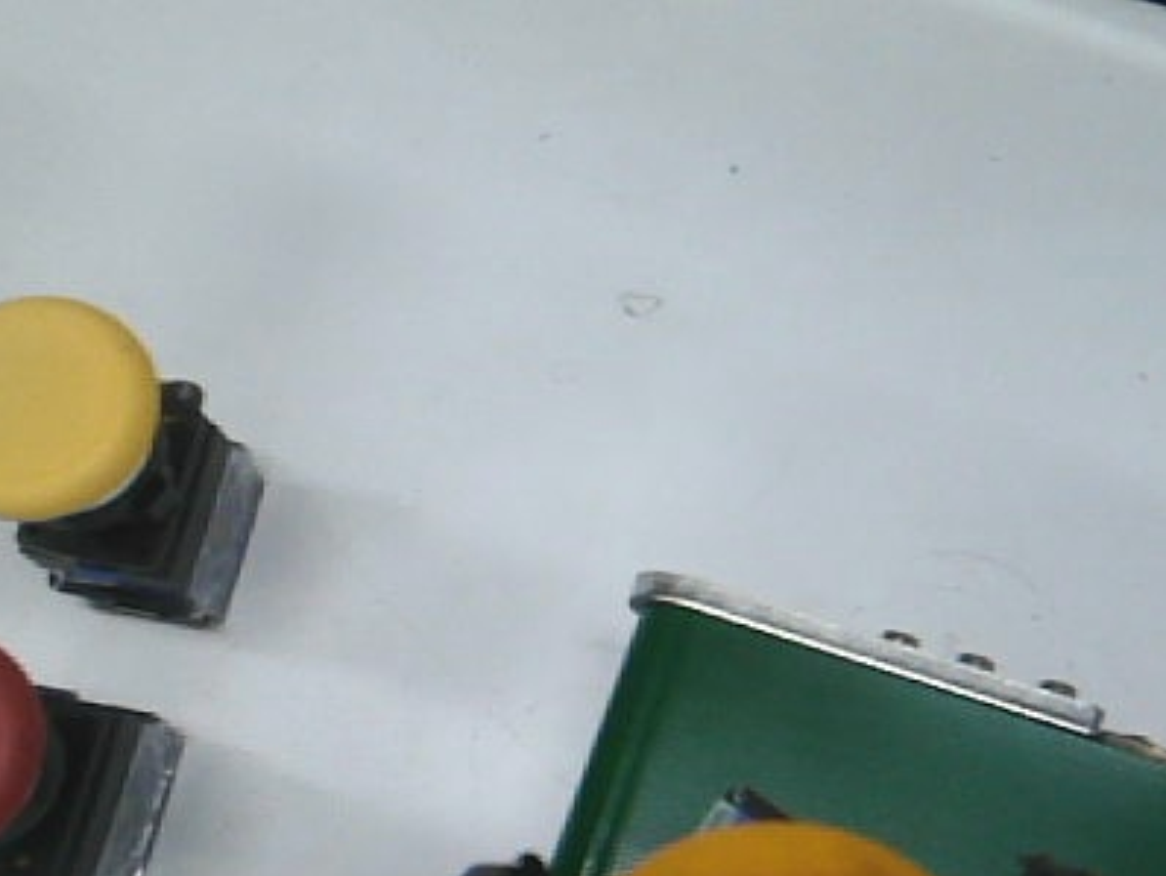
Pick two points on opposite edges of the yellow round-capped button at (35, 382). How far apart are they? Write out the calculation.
Real size ~ 3.6 cm
Edge pixels: (35, 297), (35, 520)
Size in pixels = 520 - 297 = 223 px
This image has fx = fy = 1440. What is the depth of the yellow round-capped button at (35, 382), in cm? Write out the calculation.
Depth = focal length * real size / size in pixels = 1440 * 3.6 / 223 = 23.2 cm
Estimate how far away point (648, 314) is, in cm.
32.3
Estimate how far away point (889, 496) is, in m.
0.318
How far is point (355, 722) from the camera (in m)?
0.297
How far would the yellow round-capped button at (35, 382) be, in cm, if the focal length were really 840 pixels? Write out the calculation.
Depth = focal length * real size / size in pixels = 840 * 3.6 / 223 = 13.6 cm
